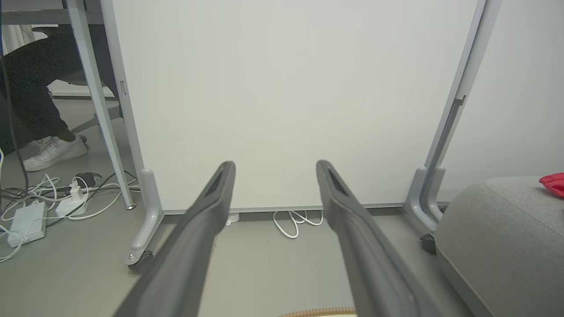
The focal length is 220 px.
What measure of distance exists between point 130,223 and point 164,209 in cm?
17.3

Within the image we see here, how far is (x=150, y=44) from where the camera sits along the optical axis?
545 millimetres

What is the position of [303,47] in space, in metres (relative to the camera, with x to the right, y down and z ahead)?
(0.058, -0.282, 0.587)

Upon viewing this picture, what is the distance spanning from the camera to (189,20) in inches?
20.93

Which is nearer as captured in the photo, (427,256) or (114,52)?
(114,52)

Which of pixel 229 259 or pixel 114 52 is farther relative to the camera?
pixel 229 259

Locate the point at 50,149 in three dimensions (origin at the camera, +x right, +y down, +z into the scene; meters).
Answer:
(-1.317, -0.009, 1.164)

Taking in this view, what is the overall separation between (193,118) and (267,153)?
0.249 metres

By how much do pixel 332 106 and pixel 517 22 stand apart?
61.1cm

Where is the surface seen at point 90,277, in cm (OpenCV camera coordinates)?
(-55.5, 36.7, 59.4)

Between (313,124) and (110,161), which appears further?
(110,161)

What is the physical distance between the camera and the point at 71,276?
0.592m

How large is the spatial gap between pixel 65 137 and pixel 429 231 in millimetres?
1891

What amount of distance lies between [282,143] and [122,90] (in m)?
0.476

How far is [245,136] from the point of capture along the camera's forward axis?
67.4 centimetres

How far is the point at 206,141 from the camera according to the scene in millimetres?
669

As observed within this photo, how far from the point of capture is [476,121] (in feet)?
2.419

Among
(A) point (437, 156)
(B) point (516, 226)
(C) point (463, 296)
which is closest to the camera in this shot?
(B) point (516, 226)

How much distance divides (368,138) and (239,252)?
1.874 feet

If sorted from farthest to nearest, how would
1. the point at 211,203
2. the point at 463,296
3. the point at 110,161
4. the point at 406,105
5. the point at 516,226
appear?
1. the point at 110,161
2. the point at 406,105
3. the point at 463,296
4. the point at 516,226
5. the point at 211,203

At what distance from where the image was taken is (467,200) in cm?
54.0

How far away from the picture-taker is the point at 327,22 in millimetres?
566

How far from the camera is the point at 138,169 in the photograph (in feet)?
2.234
